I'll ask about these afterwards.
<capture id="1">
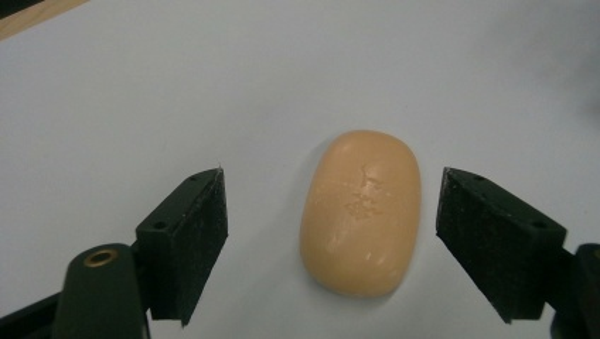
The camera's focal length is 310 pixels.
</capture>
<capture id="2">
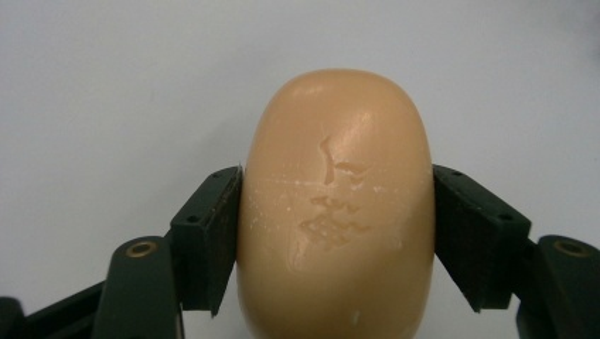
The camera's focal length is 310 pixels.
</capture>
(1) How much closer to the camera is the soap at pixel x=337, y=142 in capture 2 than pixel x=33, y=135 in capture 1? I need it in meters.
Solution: 0.124 m.
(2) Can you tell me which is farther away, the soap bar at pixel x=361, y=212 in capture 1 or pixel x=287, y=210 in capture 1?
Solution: Pixel x=287, y=210 in capture 1.
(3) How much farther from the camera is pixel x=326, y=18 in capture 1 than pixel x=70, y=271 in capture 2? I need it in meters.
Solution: 0.109 m.
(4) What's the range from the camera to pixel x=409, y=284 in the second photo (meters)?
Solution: 0.079 m.
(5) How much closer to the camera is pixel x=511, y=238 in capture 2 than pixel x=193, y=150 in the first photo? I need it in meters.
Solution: 0.131 m.
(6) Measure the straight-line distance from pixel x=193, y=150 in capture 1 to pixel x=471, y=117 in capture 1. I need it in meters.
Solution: 0.184 m.
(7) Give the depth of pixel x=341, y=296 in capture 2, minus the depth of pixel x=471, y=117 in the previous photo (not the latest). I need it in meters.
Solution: -0.128 m.
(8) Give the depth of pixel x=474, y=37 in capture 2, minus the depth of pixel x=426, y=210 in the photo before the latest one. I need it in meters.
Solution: 0.030 m.
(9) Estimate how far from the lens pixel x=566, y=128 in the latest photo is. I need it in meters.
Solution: 0.175 m.
